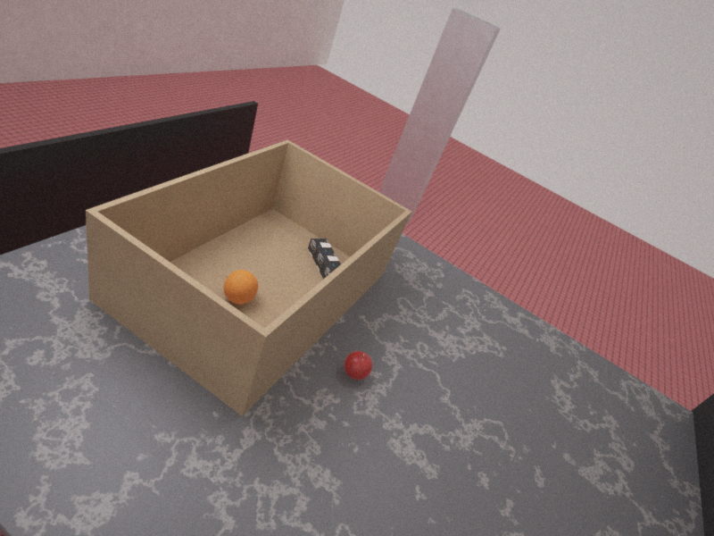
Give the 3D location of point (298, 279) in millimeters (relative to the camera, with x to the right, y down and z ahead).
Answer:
(-149, 28, 1184)

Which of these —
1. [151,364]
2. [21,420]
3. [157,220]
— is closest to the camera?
[21,420]

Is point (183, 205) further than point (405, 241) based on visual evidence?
No

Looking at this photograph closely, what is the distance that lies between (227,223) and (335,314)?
0.395 meters

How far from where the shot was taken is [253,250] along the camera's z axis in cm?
121.3

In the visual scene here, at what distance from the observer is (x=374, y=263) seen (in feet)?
3.704

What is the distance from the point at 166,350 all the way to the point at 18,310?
284mm

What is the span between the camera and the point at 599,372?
1293mm

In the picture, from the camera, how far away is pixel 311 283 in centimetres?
118.7

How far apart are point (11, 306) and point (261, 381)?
495mm

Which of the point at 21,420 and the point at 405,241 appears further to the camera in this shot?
the point at 405,241

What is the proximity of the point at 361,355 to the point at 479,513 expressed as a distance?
14.38 inches

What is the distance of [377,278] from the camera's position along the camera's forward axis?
127.0cm

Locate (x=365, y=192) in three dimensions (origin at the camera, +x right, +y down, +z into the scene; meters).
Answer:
(0.022, -0.197, 1.214)

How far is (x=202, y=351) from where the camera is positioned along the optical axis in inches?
32.38

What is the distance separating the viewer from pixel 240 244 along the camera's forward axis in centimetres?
121.7

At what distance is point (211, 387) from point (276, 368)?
4.76 inches

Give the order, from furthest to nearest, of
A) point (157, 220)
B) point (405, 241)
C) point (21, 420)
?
point (405, 241)
point (157, 220)
point (21, 420)

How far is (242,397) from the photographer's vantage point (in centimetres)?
82.4

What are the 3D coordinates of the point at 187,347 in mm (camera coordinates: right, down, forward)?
(-305, 144, 840)

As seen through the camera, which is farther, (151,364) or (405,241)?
(405,241)

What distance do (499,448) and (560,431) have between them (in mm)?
195

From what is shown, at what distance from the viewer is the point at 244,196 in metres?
1.213
